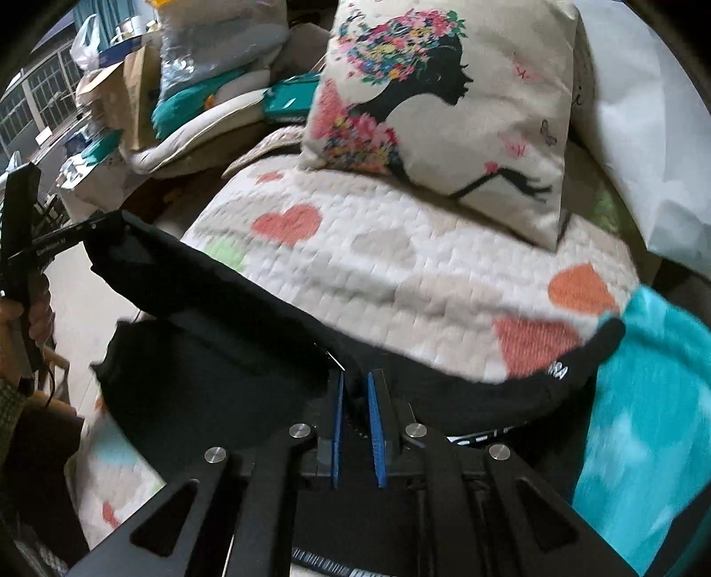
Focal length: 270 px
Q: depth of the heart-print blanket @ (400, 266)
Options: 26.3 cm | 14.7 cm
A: 26.3 cm
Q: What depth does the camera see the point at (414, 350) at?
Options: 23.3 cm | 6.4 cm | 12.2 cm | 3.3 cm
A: 23.3 cm
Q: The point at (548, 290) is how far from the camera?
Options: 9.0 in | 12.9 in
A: 9.0 in
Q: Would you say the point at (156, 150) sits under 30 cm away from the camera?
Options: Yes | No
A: No
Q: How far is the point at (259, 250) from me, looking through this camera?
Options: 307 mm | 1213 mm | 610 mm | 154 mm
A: 307 mm
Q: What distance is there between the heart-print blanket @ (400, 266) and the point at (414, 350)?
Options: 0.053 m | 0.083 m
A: 0.083 m
